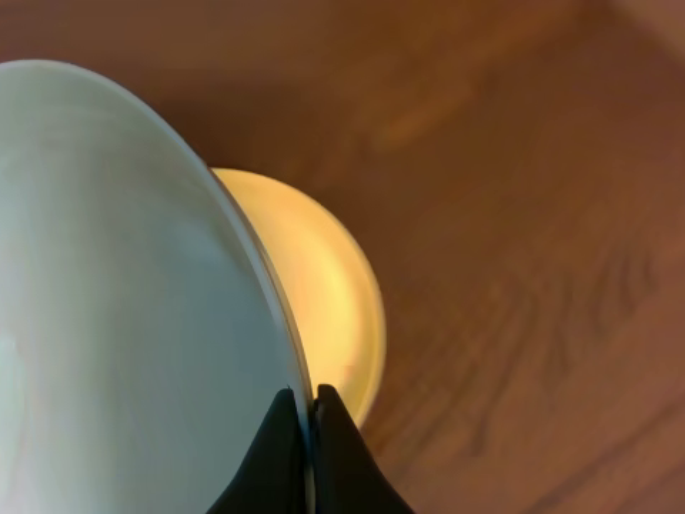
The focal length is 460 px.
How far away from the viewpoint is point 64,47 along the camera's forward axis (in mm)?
307

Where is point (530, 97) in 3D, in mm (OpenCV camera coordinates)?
(136, -117, 354)

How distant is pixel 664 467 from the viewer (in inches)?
10.63

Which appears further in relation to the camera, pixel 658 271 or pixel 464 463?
pixel 658 271

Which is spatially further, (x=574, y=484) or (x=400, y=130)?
(x=400, y=130)

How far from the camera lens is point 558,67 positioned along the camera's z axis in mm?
370

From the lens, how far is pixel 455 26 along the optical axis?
1.212ft

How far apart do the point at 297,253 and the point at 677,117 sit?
308 millimetres

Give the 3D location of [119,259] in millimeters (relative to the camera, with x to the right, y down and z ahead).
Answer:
(-62, 1, 123)

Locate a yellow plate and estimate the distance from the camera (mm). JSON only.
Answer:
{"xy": [333, 299], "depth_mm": 269}

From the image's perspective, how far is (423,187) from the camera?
0.310 metres

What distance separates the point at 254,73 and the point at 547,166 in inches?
8.41

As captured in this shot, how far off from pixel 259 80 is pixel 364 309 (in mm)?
180

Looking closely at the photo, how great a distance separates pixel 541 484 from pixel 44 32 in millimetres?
428

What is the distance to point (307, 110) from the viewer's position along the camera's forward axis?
31.9 centimetres

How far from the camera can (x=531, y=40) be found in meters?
0.376

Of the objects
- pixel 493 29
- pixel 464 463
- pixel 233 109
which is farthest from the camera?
pixel 493 29

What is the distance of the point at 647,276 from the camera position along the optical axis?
0.313 m
